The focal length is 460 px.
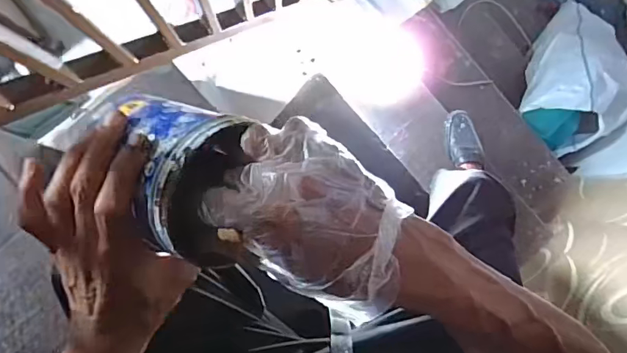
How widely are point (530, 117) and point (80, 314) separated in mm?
1484

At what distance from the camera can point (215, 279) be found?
1.609 feet

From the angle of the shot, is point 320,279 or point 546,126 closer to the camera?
point 320,279

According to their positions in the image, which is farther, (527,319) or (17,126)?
(17,126)

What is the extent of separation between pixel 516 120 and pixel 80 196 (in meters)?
1.397

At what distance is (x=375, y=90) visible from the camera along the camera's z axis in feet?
3.974

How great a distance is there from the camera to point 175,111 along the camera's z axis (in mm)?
358

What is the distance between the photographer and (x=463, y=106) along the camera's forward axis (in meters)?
1.517

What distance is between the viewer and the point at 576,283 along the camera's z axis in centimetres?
96.7

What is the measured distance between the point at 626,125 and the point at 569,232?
495mm

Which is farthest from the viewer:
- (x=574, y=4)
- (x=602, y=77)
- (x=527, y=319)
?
(x=574, y=4)

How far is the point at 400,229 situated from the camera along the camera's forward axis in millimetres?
283

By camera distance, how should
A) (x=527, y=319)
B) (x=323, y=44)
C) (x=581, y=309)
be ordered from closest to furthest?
(x=527, y=319) → (x=581, y=309) → (x=323, y=44)

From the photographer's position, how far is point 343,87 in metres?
1.214

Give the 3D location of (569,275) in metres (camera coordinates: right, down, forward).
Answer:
(0.604, 0.233, 1.042)

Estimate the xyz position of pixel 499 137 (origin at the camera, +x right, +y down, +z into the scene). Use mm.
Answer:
(627, -129, 1490)

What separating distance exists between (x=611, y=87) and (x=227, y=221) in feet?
5.027

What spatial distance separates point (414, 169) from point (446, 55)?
478 millimetres

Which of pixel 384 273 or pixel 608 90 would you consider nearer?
pixel 384 273

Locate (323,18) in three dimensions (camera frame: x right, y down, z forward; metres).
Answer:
(0.030, -0.401, 1.165)

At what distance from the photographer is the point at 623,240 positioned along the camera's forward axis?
1029 millimetres

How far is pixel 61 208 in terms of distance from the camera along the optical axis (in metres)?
0.348

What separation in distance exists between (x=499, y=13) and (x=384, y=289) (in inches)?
67.50
